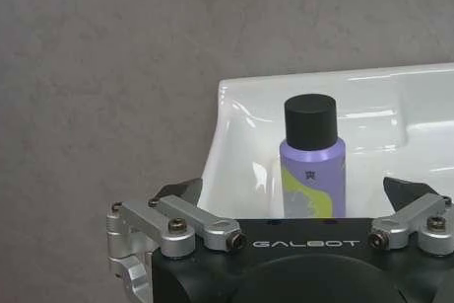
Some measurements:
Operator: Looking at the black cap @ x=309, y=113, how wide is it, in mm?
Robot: roughly 31 mm
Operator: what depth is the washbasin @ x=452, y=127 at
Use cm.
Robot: roughly 46 cm
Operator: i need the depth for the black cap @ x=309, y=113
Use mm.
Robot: roughly 237 mm
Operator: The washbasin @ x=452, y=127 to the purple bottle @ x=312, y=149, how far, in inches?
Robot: roughly 11 in
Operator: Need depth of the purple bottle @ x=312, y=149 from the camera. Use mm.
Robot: roughly 241 mm
